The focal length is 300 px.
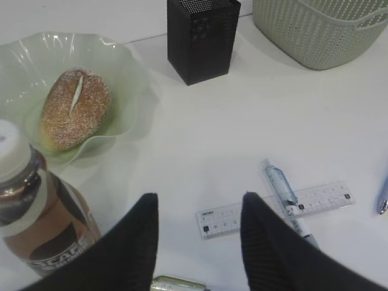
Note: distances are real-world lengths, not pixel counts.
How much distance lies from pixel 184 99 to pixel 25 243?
0.888 ft

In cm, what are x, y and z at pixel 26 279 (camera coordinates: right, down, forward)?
(-14.5, 12.5, 26.0)

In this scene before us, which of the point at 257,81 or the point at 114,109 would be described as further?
the point at 257,81

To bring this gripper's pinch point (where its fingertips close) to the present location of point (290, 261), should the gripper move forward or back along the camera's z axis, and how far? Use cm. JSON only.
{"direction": "back", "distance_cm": 4.7}

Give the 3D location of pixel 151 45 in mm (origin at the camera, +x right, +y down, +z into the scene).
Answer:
(-71, -150, 494)

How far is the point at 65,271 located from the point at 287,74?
0.449 metres

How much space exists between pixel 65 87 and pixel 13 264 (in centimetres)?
17.4

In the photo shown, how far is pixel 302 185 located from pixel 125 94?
23.5 cm

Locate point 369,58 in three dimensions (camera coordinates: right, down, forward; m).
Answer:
(0.288, -0.128, 0.497)

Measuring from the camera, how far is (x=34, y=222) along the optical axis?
183 millimetres

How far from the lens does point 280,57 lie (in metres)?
0.491

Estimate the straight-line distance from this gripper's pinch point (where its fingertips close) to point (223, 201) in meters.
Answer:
0.202

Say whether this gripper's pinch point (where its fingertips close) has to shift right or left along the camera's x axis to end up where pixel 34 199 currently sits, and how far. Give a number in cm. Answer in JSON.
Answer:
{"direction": "left", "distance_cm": 9.5}

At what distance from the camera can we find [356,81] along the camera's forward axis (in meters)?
0.457

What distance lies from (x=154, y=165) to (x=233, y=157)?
0.304 feet

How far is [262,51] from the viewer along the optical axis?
1.635 ft

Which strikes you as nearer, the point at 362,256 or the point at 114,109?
the point at 362,256

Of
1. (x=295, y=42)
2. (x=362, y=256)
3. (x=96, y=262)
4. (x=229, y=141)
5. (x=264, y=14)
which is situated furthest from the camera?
(x=264, y=14)

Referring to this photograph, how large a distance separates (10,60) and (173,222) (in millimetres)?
289

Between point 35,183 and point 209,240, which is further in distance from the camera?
point 209,240

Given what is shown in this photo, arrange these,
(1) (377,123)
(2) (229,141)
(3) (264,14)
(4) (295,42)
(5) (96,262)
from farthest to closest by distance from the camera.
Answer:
(3) (264,14) > (4) (295,42) > (1) (377,123) > (2) (229,141) > (5) (96,262)

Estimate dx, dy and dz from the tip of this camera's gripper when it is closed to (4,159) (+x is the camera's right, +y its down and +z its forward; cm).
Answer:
(-9.5, -2.0, 2.6)

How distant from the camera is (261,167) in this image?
348 millimetres

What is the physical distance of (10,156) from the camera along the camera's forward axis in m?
0.148

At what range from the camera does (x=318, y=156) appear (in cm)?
36.2

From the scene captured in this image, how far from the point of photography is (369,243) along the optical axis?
29.6cm

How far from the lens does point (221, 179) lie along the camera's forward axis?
334 millimetres
